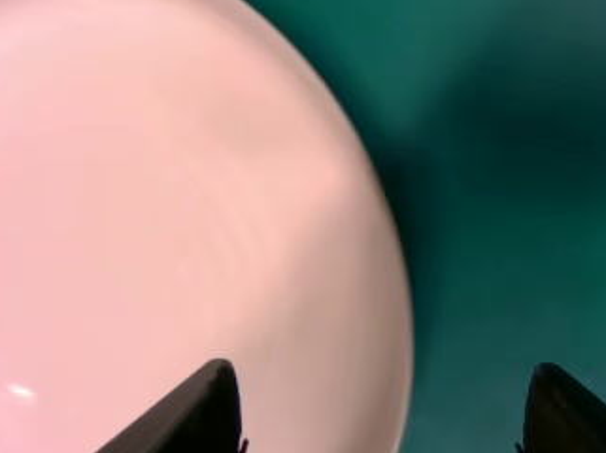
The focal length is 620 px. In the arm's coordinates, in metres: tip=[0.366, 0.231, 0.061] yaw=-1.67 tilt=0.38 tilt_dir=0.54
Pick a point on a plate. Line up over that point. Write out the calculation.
Plate: pixel (89, 219)
Going straight down, the gripper lands at: (439, 276)
Gap right in the picture ≈ -0.097 m
Gap up in the picture ≈ 0.011 m
Picture right, in the arm's axes = (cos(yaw), sin(yaw)) = (cos(-1.67), sin(-1.67)) = (-0.099, -0.995)
Picture up, in the arm's axes = (-sin(yaw), cos(yaw)) = (0.995, -0.099)
Move = gap right × picture right + gap up × picture up = -0.097 × (-0.099, -0.995) + 0.011 × (0.995, -0.099) = (0.021, 0.095) m
Goal = tip + move = (0.366, 0.231) + (0.021, 0.095) = (0.387, 0.326) m
Length of the move = √(0.021² + 0.095²) = 0.097 m
Already lined up (within 0.02 m)? 0.097 ≥ 0.02, so no
